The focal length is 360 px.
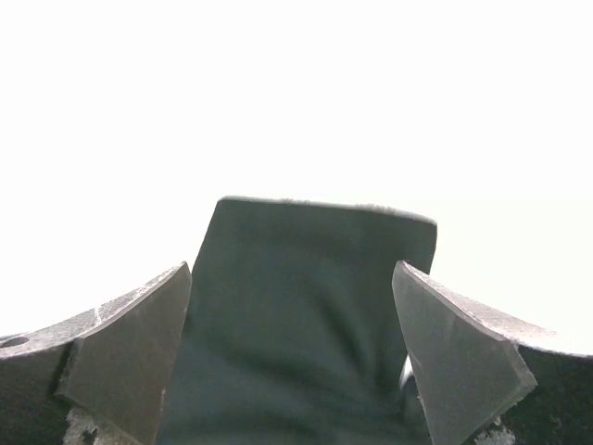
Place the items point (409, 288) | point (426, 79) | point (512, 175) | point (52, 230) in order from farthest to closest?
point (52, 230) → point (426, 79) → point (512, 175) → point (409, 288)

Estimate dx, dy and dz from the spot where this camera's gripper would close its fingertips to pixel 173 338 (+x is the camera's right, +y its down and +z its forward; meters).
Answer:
(-0.041, 0.020, -0.020)

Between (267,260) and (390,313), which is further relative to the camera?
(267,260)

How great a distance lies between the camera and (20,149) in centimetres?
39.8

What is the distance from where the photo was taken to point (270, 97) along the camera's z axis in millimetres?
339

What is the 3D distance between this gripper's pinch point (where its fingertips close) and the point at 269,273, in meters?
0.164

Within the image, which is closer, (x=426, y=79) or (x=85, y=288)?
(x=426, y=79)

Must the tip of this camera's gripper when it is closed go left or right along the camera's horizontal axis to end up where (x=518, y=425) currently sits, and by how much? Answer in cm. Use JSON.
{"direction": "right", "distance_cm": 4.4}

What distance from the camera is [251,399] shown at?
0.955 ft

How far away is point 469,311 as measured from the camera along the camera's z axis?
0.305 feet

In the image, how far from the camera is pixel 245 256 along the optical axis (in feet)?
1.048

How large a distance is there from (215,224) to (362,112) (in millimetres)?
165

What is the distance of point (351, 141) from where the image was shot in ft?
1.027

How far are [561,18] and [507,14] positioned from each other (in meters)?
0.037

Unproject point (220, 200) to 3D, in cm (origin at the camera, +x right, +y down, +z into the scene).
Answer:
(-6.8, -2.1, 33.6)

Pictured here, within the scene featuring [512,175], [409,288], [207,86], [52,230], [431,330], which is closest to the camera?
[431,330]

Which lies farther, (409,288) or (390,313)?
(390,313)

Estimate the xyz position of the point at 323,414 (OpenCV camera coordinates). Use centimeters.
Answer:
(2.2, 14.7, 27.7)

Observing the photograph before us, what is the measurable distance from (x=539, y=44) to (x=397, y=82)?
0.354ft

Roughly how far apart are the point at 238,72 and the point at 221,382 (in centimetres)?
27.4

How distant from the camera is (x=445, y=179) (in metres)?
0.284

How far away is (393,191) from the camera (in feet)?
0.964

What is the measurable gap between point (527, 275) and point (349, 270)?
0.126 m

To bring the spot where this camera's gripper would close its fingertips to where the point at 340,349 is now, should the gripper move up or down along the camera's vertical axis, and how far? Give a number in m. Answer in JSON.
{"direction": "down", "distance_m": 0.077}

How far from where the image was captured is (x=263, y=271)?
0.312 meters

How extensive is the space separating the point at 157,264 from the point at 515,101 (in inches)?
13.39

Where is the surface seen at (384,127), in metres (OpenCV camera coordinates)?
(0.076, -0.081, 0.306)
